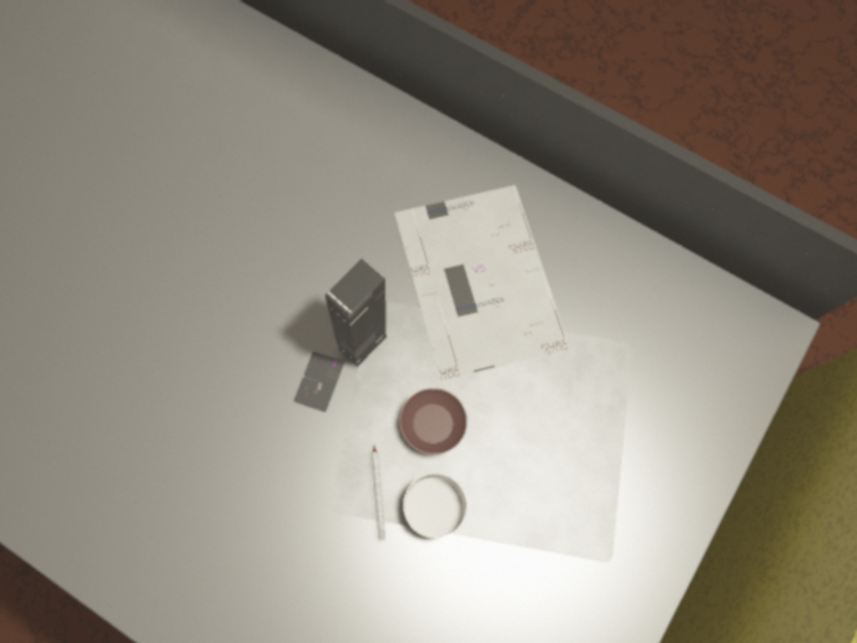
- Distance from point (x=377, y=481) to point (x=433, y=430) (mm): 114 millimetres
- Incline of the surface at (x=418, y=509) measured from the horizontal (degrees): 0°
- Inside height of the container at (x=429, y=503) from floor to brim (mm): 41 millimetres
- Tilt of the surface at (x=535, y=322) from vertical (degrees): 90°
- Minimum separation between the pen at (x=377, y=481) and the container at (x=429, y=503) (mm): 31 millimetres
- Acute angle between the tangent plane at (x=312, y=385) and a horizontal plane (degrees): 0°
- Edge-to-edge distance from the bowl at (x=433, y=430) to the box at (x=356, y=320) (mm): 95 millimetres
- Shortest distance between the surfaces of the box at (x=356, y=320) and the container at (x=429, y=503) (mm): 198 millimetres
